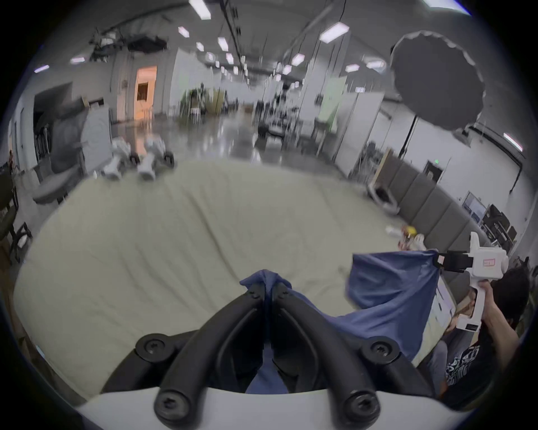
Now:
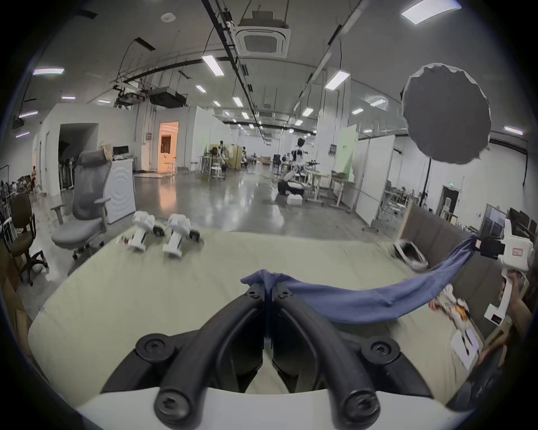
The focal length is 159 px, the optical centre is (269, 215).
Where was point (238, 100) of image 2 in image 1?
[223, 42]
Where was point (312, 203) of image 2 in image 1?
[292, 149]
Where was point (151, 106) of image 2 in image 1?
[129, 53]
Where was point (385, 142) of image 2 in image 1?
[373, 99]
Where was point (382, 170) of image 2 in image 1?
[365, 123]
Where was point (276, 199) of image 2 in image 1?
[255, 144]
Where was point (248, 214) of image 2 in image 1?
[225, 153]
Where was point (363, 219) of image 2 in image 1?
[341, 170]
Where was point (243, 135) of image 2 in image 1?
[227, 81]
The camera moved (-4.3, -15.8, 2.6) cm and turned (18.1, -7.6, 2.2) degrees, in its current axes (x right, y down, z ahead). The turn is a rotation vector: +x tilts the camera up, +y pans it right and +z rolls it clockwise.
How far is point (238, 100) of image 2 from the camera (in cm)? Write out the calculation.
Same point in image 1: (223, 42)
Lens distortion: too large to triangulate
Depth by eye ~ 574.1 cm
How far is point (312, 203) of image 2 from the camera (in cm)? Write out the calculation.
Same point in image 1: (292, 149)
Lens distortion: small
Corrected for the turn = (292, 149) rotated by (-18.1, 7.6, -2.2) degrees = (310, 201)
Disparity in x = 310 - 312 = -2 px, too small to triangulate
Depth by eye ~ 386.6 cm
